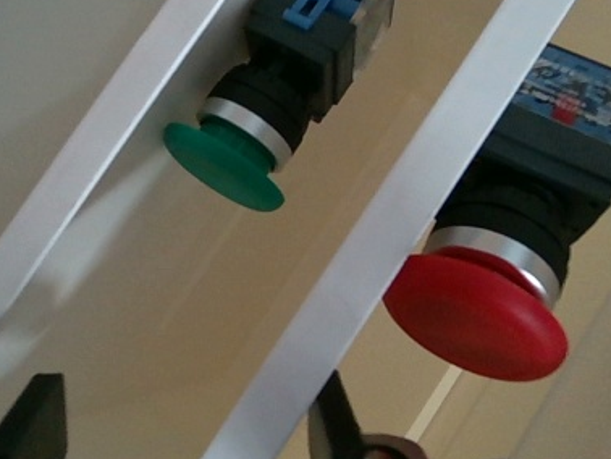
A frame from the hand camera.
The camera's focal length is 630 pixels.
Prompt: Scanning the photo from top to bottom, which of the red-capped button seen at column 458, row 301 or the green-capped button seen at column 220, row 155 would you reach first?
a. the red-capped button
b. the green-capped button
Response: b

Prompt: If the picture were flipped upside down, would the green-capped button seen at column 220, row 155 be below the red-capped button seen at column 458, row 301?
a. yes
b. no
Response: a

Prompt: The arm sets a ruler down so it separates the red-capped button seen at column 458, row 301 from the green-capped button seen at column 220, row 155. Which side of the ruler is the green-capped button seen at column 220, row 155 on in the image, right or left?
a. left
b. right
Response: a

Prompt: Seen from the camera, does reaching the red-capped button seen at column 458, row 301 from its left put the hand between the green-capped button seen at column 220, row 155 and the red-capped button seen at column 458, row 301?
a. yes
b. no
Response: a

